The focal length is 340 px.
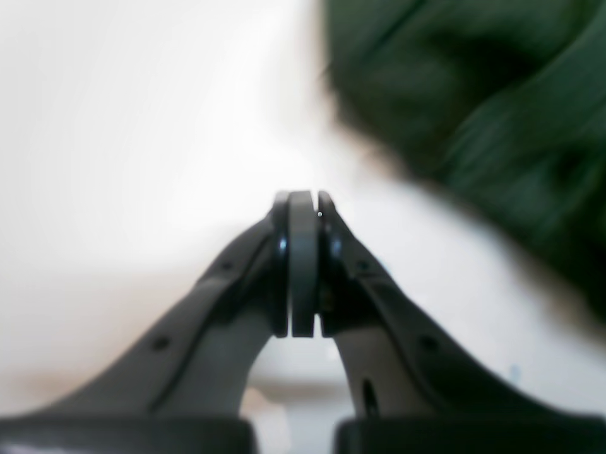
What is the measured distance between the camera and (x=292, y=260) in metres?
0.095

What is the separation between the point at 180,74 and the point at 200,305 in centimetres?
12.2

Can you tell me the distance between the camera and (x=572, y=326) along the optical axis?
17.1 centimetres

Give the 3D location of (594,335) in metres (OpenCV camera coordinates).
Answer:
(0.147, 0.055, 0.171)

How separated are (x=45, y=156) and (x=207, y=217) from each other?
84mm

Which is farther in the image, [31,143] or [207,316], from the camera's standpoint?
[31,143]

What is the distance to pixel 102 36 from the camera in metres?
0.153

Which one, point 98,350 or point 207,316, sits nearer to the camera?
point 207,316

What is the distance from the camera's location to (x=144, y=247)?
167 millimetres

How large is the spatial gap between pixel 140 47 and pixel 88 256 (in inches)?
4.05

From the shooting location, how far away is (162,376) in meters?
0.055

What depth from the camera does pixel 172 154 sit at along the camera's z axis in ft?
0.517

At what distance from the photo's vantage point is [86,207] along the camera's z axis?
0.542ft

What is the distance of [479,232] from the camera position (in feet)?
0.540

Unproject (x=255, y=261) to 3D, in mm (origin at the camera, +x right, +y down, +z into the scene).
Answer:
(-12, 9, 86)

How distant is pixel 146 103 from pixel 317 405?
0.172 meters

